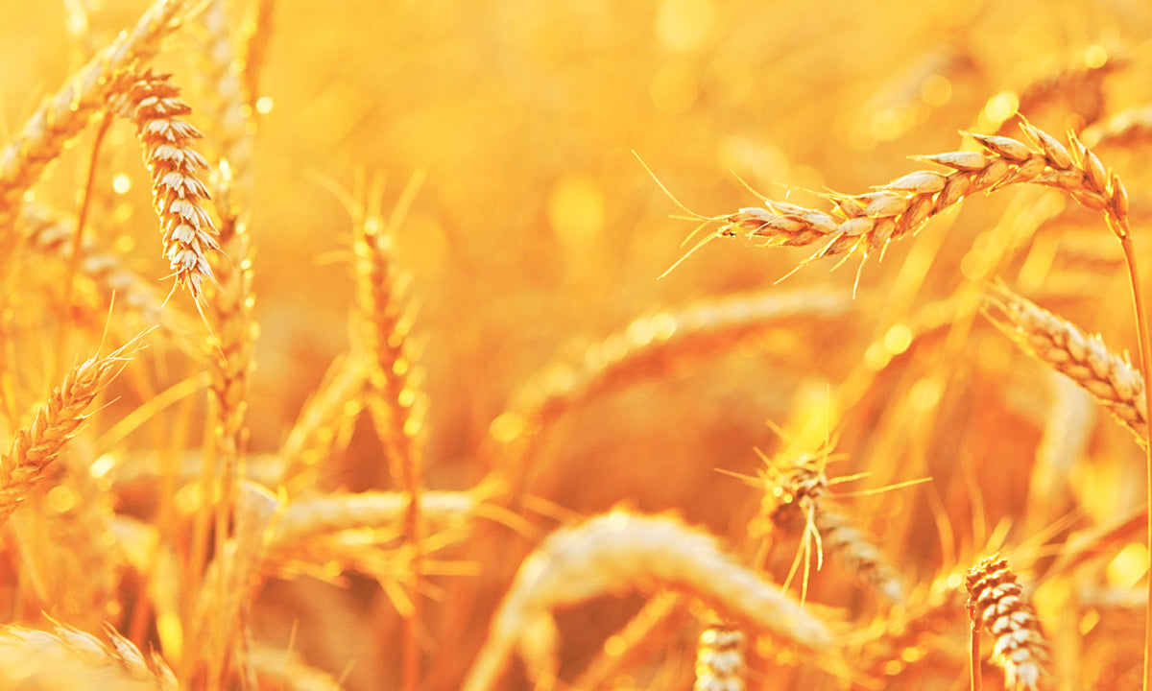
camera to the drooping wheat head at 173,178 distance pls
Measure in mm. 281mm.
Please work out how wide the drooping wheat head at 173,178 is. Measure in mm. 13mm.
What's the biggest dimension of the dry wheat husk at 931,195? Measure in mm. 90mm.
How wide is the dry wheat husk at 931,195, for grasping purposes? Measure in mm. 13mm.
How far away from the viewer does the dry wheat husk at 931,195 sit? Measure in mm. 287mm.
Give me the direct distance from the dry wheat husk at 931,195 to the drooping wheat head at 173,178. Measure in mm. 172mm.
